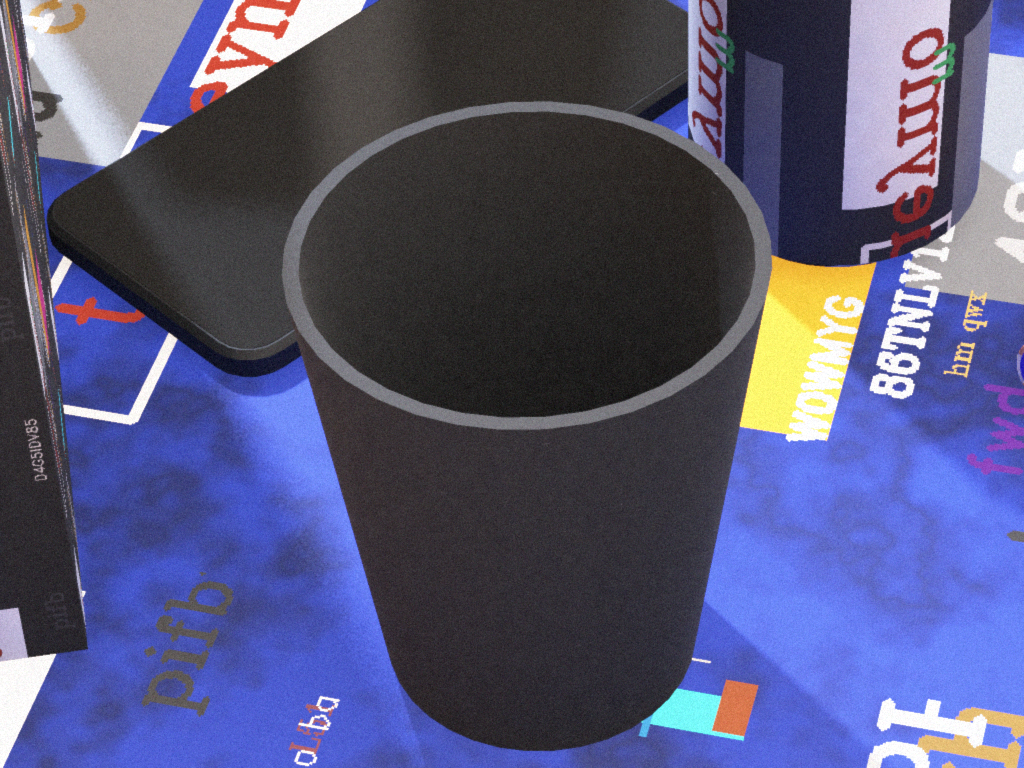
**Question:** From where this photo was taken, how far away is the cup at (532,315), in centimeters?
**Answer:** 67.8 cm from the camera.

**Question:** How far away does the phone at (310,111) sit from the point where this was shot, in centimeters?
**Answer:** The depth is 79.9 cm.

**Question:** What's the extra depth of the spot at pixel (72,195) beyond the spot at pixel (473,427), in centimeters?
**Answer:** 19.0 cm behind.

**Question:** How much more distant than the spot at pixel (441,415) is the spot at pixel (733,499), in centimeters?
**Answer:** My estimate is 12.4 cm.

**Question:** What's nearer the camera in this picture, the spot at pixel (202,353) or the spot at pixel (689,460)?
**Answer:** the spot at pixel (689,460)

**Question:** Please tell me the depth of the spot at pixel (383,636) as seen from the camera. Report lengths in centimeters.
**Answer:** That's 67.9 cm.

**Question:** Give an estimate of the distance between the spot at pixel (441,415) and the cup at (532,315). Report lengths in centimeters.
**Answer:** Just about 8.9 cm.

